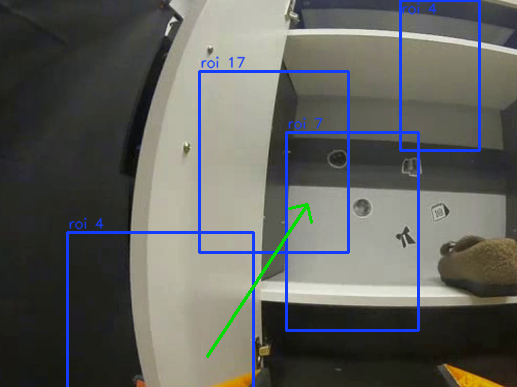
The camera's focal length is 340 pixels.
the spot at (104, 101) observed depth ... 87 centimetres
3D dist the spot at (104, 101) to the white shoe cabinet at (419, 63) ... 83 centimetres
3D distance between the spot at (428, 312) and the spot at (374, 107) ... 51 centimetres
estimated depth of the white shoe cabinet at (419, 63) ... 50 centimetres
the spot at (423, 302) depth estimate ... 35 centimetres
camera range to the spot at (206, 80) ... 26 centimetres
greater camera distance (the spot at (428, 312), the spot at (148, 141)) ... the spot at (428, 312)
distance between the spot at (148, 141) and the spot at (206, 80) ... 9 centimetres
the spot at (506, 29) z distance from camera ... 47 centimetres
